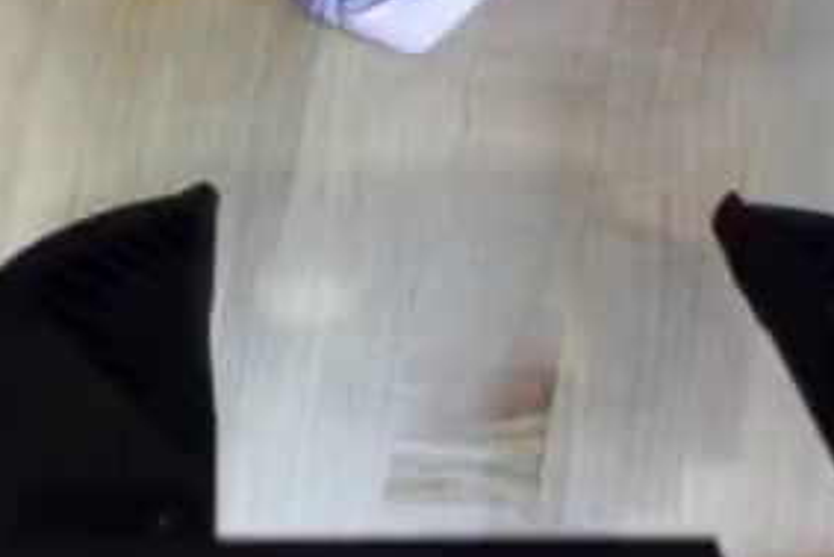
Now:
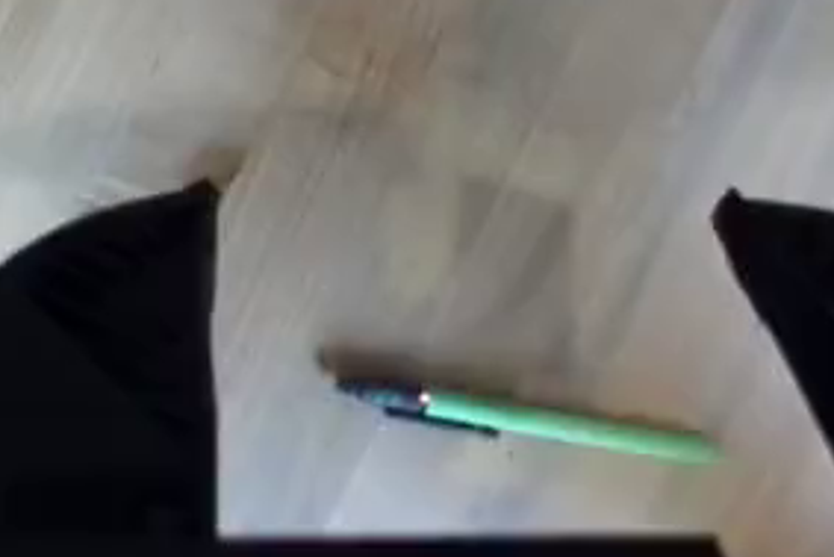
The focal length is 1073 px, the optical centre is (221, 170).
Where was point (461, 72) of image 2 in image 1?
[788, 189]
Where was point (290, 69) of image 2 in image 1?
[575, 251]
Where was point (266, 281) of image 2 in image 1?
[637, 519]
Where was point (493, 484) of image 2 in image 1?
out of view
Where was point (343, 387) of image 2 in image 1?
out of view
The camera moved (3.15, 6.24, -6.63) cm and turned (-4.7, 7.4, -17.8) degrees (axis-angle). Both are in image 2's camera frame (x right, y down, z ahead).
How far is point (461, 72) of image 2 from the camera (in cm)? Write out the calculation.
Same point in image 1: (788, 189)
Lens distortion: small
Corrected for the turn = (788, 189) rotated by (4.7, -7.4, 17.8) degrees = (604, 245)
Parallax in y = 245 − 72 = 173 px
Pixels from centre = 245 − 170 = 75 px
Depth = (focal length × move down − pixels from centre × move ahead) / parallax = (1073 × 6.24 − 75 × (-6.63)) / 173 = (6695.52 − (-497.25)) / 173 = 7192.77 / 173 = 41.6 cm
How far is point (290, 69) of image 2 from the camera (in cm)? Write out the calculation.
Same point in image 1: (575, 251)
Lens distortion: small
Corrected for the turn = (575, 251) rotated by (4.7, -7.4, 17.8) degrees = (401, 242)
Parallax in y = 242 − 69 = 173 px
Pixels from centre = 242 − 170 = 72 px
Depth = (focal length × move down − pixels from centre × move ahead) / parallax = (1073 × 6.24 − 72 × (-6.63)) / 173 = (6695.52 − (-477.36)) / 173 = 7172.88 / 173 = 41.5 cm
